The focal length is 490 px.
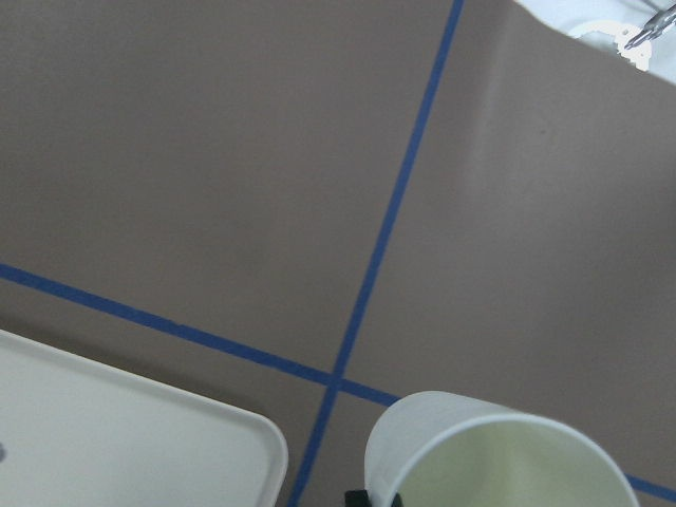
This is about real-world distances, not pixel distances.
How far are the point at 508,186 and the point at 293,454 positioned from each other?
0.335 meters

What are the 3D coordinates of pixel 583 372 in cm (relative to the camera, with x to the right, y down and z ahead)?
(24.6, 11.7, 49.2)

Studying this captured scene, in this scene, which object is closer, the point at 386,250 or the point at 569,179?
the point at 386,250

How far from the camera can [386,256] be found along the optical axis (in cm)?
45.2

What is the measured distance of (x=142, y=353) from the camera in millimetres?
374

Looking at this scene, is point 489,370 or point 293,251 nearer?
point 293,251

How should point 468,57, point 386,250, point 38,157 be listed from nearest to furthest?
1. point 38,157
2. point 386,250
3. point 468,57

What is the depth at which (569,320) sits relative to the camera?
0.499 meters

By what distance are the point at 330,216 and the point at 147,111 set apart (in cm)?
17.8

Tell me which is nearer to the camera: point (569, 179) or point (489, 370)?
point (489, 370)

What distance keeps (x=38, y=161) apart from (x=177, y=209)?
0.359 ft

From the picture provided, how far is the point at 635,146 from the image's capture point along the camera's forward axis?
57.2 centimetres

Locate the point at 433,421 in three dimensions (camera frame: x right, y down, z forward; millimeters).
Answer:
(40, 69, 205)

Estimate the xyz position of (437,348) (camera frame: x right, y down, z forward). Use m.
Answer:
(0.091, 0.084, 0.449)

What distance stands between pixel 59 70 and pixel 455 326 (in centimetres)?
40.6

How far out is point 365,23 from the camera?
19.56 inches

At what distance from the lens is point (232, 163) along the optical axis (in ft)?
1.399

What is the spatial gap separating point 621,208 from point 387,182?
0.925 feet

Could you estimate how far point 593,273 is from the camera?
520 millimetres

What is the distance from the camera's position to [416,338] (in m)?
0.445

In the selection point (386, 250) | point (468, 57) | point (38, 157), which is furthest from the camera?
point (468, 57)

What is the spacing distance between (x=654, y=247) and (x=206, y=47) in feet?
1.702

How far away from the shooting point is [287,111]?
1.484ft
